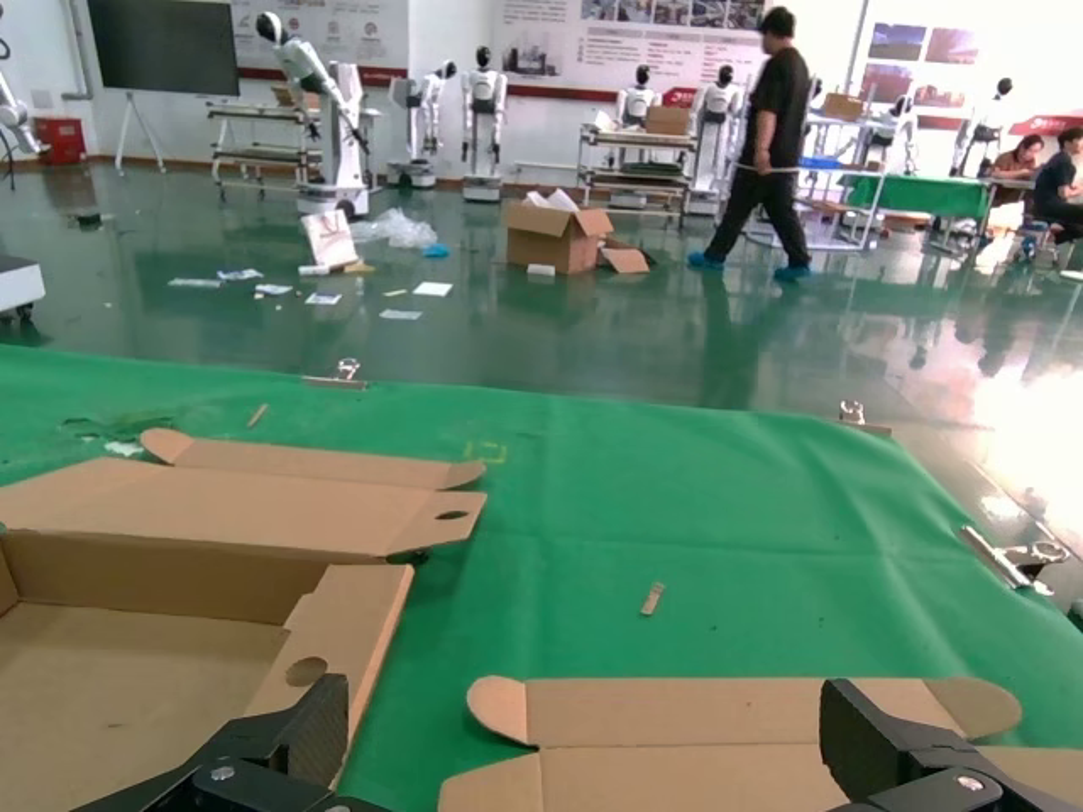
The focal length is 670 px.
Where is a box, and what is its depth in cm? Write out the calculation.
Position in the image: (559, 237)
Edge pixels: (509, 234), (598, 243)
Span in the image = sqrt((598 - 509)^2 + (243 - 234)^2) = 89 px
Real span ≈ 58.0 cm
Depth = focal length * real span / span in the image = 670 * 58.0 / 89 = 436.6 cm
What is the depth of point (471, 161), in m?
6.04
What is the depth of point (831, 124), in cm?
504.5
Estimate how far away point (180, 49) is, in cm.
562.3
